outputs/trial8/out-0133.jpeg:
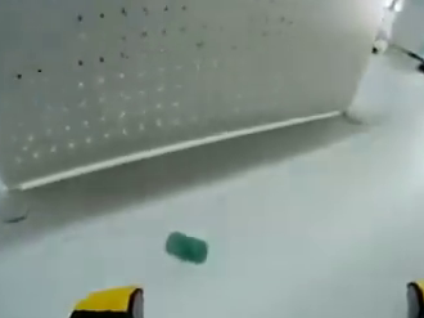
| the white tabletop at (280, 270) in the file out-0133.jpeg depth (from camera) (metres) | 0.26 |
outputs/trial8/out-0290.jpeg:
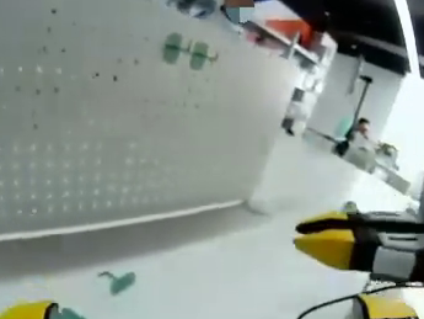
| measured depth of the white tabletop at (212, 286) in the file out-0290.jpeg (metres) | 0.38 |
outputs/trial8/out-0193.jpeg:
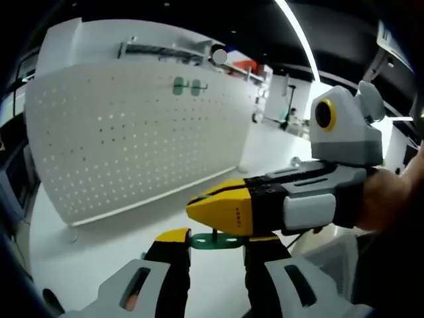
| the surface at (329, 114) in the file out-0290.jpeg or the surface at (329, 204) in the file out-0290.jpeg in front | surface at (329, 204) in the file out-0290.jpeg |
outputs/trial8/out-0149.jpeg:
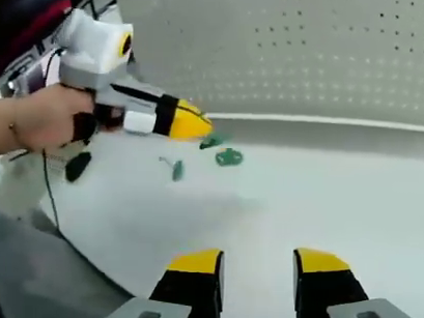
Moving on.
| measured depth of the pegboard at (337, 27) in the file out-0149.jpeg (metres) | 0.25 |
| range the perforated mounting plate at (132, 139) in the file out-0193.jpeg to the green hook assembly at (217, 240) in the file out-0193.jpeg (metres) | 0.28 |
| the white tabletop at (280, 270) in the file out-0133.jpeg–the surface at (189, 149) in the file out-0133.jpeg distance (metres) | 0.23 |
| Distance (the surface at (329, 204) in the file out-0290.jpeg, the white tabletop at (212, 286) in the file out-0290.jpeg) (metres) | 0.65 |
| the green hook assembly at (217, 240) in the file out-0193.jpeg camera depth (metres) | 0.10 |
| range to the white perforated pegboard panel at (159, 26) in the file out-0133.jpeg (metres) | 0.30 |
